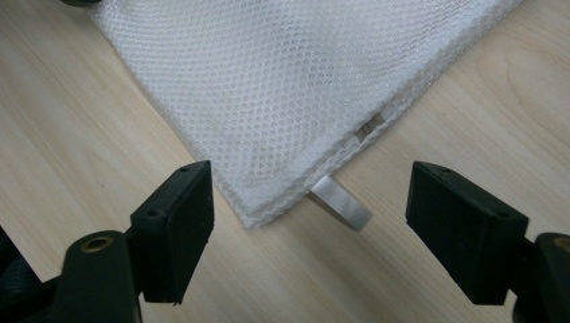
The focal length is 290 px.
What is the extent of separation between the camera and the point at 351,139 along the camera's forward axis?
5.84 inches

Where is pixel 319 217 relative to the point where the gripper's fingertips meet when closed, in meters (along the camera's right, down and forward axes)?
(0.008, 0.021, 0.033)

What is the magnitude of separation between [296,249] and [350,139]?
0.202ft

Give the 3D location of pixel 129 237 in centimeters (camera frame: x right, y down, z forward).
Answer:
(-3.6, 1.8, 6.8)

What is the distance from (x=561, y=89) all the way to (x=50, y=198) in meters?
0.274

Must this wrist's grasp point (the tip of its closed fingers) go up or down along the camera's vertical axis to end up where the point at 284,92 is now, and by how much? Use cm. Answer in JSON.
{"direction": "up", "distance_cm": 4.3}

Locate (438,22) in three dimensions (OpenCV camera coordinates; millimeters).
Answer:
(80, -72, 150)

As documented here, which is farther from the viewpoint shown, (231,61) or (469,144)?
(231,61)

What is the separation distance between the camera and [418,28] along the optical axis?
0.151 metres

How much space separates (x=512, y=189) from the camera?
0.135 meters

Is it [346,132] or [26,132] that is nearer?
[346,132]

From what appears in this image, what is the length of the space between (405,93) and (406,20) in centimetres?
4.0

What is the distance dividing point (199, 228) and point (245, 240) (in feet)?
0.221

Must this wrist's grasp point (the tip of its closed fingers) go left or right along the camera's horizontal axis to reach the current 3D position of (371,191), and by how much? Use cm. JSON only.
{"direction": "right", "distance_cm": 3.4}

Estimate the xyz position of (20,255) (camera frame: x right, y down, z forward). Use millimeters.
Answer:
(-171, 61, 189)

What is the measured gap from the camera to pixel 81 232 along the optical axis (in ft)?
0.532

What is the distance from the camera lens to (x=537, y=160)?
13.6 cm

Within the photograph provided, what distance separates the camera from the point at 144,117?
16.6 centimetres

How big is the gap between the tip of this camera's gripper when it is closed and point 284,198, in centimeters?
3.8

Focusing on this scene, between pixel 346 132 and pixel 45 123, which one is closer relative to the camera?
pixel 346 132

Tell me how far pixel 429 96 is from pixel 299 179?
78 millimetres

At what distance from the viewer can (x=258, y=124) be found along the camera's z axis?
0.156m

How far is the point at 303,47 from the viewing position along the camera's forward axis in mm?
157

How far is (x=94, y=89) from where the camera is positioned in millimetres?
173

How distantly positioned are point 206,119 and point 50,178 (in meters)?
0.100
